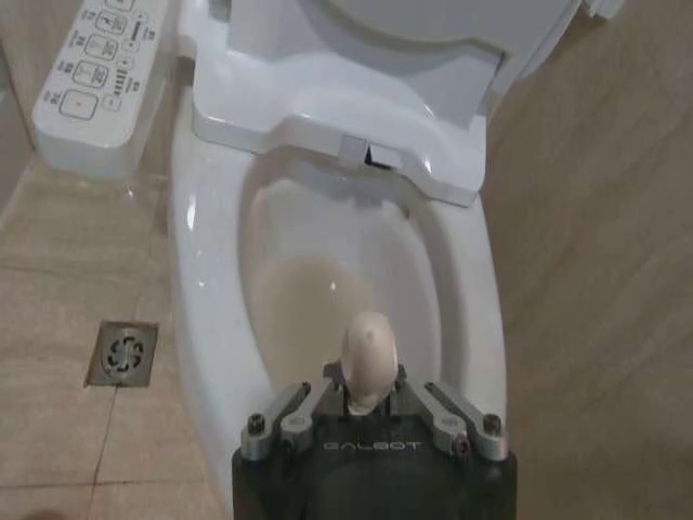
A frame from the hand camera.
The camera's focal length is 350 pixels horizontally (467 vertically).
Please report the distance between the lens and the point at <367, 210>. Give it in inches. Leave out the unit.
21.7

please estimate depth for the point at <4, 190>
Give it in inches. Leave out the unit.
28.4

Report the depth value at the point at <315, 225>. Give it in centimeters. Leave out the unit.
54.4

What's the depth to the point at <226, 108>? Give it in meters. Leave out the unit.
0.386

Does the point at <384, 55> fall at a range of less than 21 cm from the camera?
no

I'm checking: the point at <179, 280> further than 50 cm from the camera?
no

